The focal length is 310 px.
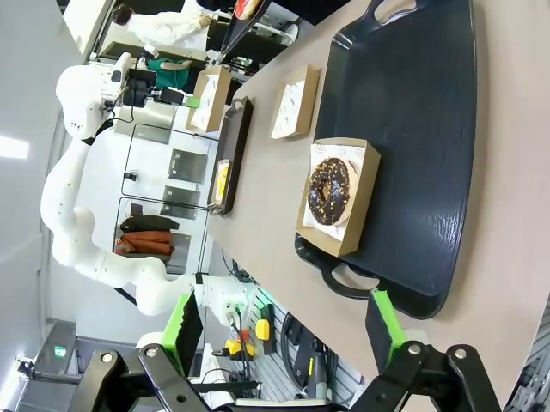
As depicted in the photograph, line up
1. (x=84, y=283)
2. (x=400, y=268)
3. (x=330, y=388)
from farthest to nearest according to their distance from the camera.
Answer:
1. (x=84, y=283)
2. (x=330, y=388)
3. (x=400, y=268)

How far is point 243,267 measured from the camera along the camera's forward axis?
778mm

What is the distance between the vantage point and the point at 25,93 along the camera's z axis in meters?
2.156

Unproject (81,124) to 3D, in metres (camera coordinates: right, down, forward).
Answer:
(-0.432, -0.198, 0.577)

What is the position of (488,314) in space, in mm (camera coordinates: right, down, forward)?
(184, 87, 215)

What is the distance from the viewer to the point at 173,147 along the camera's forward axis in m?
4.319

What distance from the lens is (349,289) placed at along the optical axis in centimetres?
34.3

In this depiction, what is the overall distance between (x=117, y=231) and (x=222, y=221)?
3707 mm

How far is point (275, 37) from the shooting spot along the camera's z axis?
8.844 feet

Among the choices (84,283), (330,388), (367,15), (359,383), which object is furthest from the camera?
(84,283)

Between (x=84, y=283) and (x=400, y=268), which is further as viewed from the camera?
(x=84, y=283)

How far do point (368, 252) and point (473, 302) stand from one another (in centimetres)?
15.5

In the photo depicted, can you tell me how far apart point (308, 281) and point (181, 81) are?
277.2 cm

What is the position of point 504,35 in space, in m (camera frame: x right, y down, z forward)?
(0.229, -0.179, 0.212)

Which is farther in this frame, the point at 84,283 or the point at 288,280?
the point at 84,283

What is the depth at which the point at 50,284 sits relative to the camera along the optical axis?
12.491ft

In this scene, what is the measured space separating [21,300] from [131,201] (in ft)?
6.942

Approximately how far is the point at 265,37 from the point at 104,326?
457.6cm

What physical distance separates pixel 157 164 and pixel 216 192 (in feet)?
11.914

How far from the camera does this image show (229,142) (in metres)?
1.035

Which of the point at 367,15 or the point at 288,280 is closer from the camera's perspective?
the point at 367,15

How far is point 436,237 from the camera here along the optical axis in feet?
0.922

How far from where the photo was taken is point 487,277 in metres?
0.223
